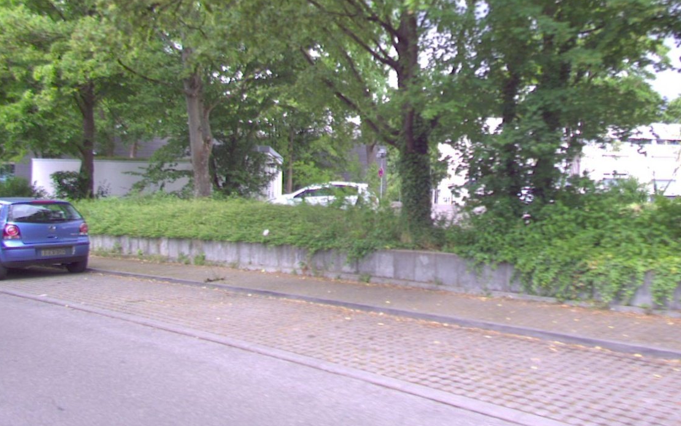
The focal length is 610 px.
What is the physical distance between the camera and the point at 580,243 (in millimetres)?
7320

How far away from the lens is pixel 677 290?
6.18 meters

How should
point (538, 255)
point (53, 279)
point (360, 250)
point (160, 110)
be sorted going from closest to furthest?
point (538, 255) < point (360, 250) < point (53, 279) < point (160, 110)

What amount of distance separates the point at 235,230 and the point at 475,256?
230 inches

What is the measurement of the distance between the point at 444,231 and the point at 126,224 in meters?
8.62

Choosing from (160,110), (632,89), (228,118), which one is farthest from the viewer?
(160,110)

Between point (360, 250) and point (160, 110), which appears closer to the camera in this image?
point (360, 250)

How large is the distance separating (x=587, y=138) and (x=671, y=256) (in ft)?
6.35

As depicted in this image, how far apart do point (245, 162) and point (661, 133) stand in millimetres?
18697

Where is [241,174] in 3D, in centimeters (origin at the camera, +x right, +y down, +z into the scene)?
(-373, -149, 2434)

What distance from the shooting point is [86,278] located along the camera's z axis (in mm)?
12563

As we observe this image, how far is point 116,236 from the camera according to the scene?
50.5 feet

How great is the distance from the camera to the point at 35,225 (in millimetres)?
12008

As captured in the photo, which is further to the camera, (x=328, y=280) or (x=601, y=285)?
(x=328, y=280)

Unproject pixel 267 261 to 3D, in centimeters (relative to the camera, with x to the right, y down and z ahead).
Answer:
(-130, 85, 1164)

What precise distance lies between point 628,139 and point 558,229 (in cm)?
165

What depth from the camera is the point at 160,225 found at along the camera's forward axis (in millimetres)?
14475

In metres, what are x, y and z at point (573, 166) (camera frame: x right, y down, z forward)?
(3.08, -0.59, 7.74)

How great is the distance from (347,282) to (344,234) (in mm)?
901

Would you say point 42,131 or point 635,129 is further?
point 42,131

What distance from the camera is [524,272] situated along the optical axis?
25.2ft

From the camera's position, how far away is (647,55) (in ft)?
25.0

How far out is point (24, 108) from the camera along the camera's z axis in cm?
2051
